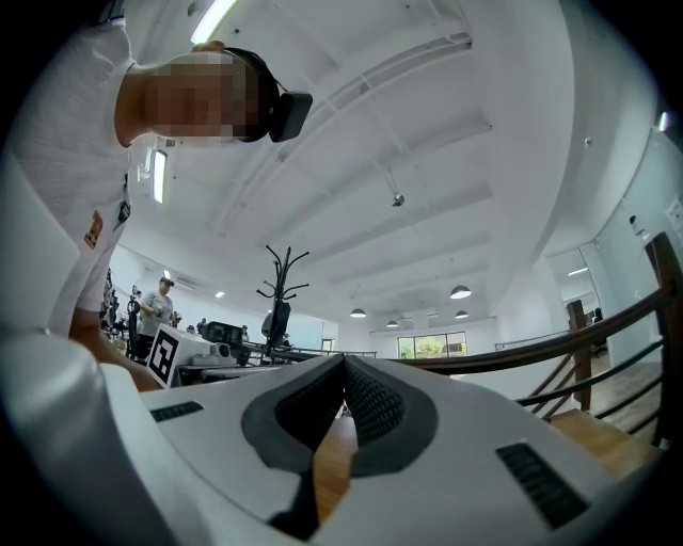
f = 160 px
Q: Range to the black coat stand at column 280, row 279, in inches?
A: Depth: 50.5 inches.
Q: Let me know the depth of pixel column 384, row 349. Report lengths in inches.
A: Approximately 286.6 inches.
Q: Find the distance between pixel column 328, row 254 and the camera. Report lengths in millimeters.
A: The camera is 5322 millimeters from pixel column 328, row 254.
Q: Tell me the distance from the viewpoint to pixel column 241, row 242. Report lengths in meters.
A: Around 4.700 meters.
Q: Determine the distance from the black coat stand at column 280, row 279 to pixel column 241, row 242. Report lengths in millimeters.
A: roughly 4509 millimeters
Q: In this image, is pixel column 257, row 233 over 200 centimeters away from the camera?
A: Yes.
